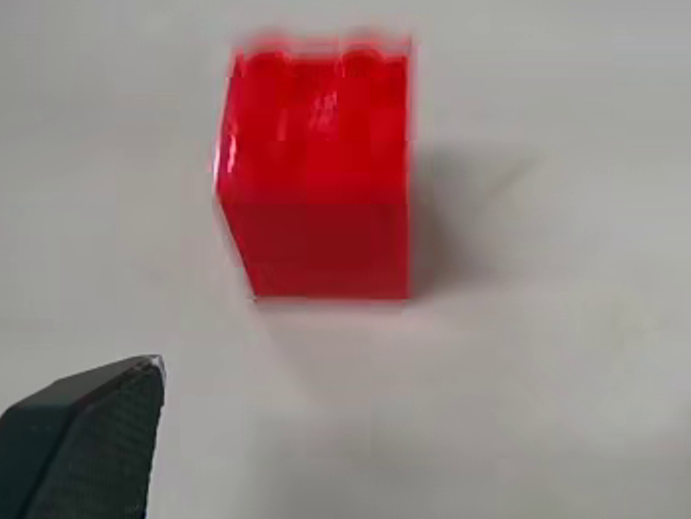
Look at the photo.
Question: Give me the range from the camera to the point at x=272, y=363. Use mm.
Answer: roughly 145 millimeters

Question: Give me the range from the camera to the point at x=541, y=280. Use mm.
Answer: roughly 151 millimeters

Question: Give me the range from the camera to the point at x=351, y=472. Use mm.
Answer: roughly 131 millimeters

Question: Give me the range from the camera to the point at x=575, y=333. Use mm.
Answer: roughly 144 millimeters

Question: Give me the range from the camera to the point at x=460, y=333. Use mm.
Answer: roughly 146 millimeters

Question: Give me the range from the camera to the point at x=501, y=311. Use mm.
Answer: roughly 148 millimeters

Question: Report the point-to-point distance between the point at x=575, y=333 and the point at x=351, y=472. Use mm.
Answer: roughly 49 millimeters

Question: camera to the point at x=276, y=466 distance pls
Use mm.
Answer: roughly 132 millimeters

